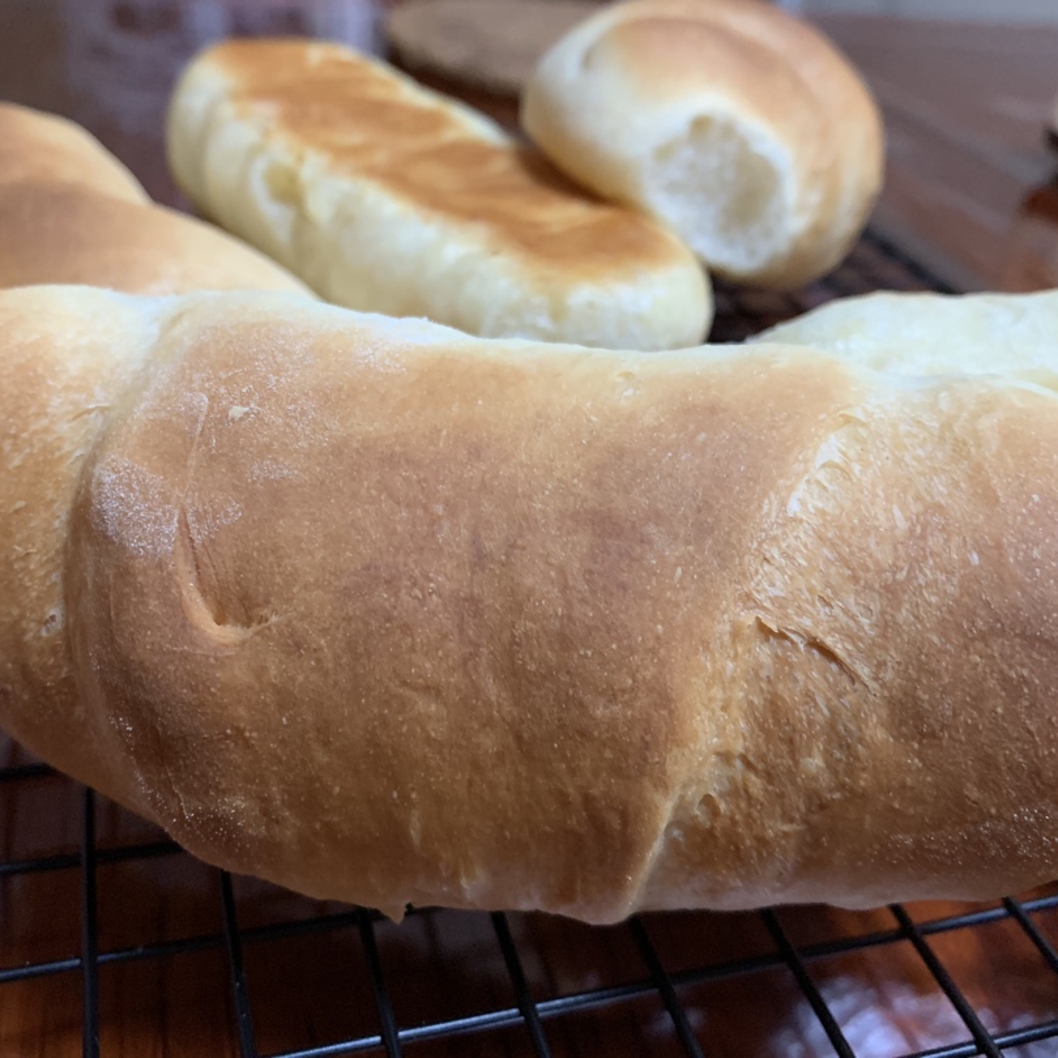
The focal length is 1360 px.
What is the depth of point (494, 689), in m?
0.188
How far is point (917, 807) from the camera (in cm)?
18.6
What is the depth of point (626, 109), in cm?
29.9
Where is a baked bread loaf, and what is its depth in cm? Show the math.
Position in the image: (418, 205)
Endpoints: (176, 99), (709, 323)
Span in the image = sqrt((709 - 176)^2 + (323 - 99)^2) = 578 px
True span: about 13.0 cm
Depth = focal length * true span / span in the image = 1360 * 13.0 / 578 = 30.6 cm
